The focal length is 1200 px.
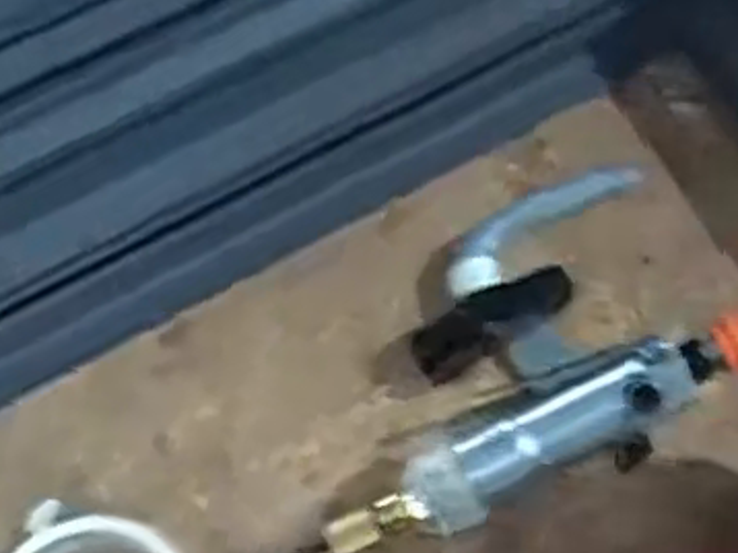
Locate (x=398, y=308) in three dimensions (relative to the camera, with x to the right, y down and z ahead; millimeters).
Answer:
(17, 17, 645)

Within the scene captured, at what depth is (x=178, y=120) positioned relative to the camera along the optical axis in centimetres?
63.9

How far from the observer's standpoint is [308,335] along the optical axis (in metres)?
0.64

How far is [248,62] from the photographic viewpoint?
0.65m

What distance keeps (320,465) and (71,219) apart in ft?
0.60

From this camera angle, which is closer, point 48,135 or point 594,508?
point 594,508

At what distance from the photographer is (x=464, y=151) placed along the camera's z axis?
26.86 inches

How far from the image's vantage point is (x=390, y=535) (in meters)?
0.58

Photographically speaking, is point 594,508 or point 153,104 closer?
point 594,508

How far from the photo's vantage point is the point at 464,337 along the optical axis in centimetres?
59.7

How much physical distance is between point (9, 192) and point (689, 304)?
35.8cm

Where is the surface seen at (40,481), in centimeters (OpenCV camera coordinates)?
(-16.2, 10.2, 62.6)

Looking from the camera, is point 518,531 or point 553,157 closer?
point 518,531

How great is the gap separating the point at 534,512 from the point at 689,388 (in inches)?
3.77

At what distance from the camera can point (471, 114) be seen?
2.181ft

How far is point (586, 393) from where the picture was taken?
0.55 meters

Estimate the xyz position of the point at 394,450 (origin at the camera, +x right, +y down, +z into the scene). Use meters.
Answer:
(0.014, 0.087, 0.607)

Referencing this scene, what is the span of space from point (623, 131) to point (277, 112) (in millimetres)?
190

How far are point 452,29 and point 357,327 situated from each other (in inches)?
6.74

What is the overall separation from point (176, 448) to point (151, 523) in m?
0.04

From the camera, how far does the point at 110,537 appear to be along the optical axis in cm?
58.1
